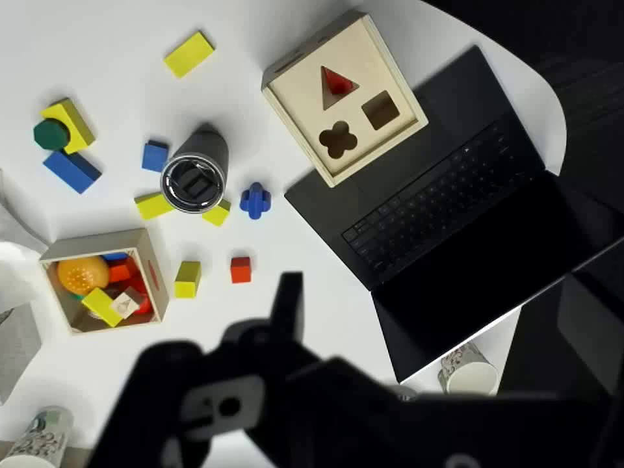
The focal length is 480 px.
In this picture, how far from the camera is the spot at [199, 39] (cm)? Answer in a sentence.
The z-distance from the camera to the spot at [199, 39] is 59.6 cm.

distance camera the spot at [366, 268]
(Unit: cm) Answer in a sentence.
The range from the camera to the spot at [366, 268] is 77.6 cm.

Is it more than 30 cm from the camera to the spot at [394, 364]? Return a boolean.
True

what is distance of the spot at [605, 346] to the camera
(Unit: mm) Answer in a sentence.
The spot at [605, 346] is at a depth of 128 mm.

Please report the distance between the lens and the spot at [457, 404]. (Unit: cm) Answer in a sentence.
The depth of the spot at [457, 404] is 9.4 cm.

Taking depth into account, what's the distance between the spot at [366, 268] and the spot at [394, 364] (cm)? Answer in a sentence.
The real-world distance between the spot at [366, 268] and the spot at [394, 364] is approximately 19.4 cm.

